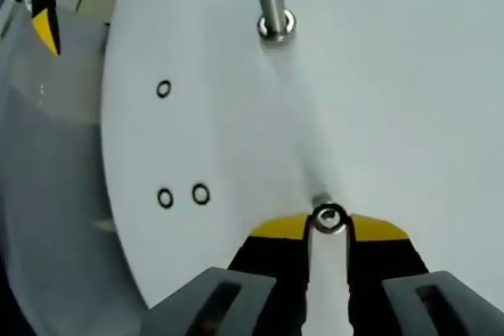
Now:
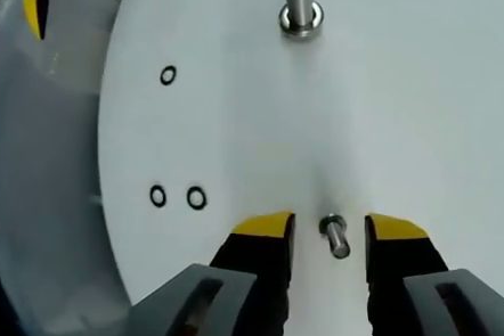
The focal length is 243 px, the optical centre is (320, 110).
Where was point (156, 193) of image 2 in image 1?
[164, 195]
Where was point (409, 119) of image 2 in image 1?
[380, 103]
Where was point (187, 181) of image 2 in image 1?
[191, 181]
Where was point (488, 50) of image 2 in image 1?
[451, 34]
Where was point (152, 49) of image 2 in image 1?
[145, 67]
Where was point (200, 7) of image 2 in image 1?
[185, 25]
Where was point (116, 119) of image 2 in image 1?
[119, 133]
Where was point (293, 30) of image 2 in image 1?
[270, 36]
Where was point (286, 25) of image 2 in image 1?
[264, 33]
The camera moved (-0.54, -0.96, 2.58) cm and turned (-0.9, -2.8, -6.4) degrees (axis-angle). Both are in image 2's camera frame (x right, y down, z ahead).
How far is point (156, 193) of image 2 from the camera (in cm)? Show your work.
Same point in image 1: (164, 195)
Lens distortion: too large to triangulate
Depth by eye ≈ 15.7 cm
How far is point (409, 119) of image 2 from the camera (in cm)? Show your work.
Same point in image 1: (380, 103)
Lens distortion: too large to triangulate
Depth by eye ≈ 17.7 cm
